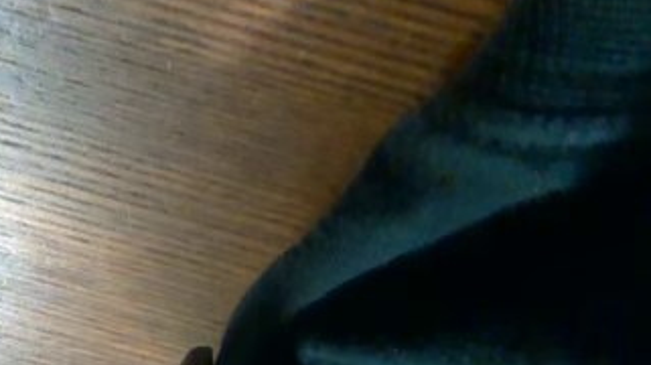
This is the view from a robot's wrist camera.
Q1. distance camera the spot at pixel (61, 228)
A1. 101 mm

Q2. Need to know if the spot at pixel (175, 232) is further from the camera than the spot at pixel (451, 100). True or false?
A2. True

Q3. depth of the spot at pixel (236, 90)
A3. 81 mm

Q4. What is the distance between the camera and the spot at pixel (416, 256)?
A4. 92 mm

